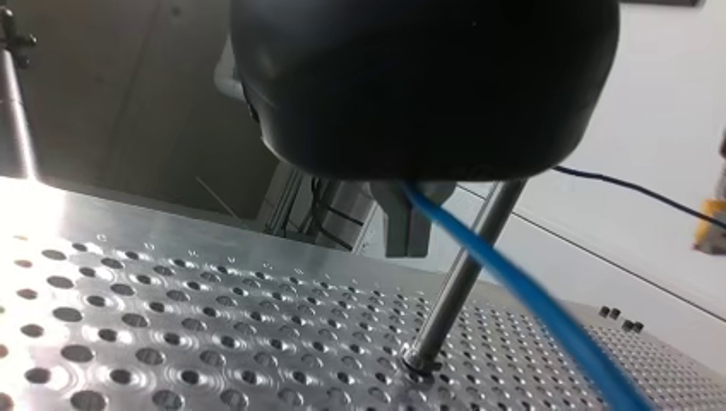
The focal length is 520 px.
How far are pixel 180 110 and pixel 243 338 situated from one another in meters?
2.327

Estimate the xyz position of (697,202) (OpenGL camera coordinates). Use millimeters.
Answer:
(747, 43, -1186)

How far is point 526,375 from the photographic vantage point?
0.286 metres

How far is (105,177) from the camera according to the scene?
225.1 centimetres

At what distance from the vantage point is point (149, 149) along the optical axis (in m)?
2.307

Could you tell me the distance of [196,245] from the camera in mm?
253

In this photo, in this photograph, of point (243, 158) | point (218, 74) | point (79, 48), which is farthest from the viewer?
point (243, 158)

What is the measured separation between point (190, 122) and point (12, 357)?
2.388 metres

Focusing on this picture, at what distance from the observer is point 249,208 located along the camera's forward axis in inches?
106.79

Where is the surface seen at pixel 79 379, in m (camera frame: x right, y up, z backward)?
(-0.075, -0.041, -0.135)

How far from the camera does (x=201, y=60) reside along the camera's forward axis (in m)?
2.271

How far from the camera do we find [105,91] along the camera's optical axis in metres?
2.113

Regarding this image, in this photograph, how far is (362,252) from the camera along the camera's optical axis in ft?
5.571

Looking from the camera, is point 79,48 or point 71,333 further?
point 79,48

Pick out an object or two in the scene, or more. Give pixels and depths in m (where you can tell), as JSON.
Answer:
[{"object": "blue cable", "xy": [533, 303]}, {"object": "upright post", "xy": [463, 276], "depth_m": 0.222}]

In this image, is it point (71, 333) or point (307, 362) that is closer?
point (71, 333)

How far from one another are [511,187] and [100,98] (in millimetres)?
2269

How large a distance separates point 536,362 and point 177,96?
2.266 m
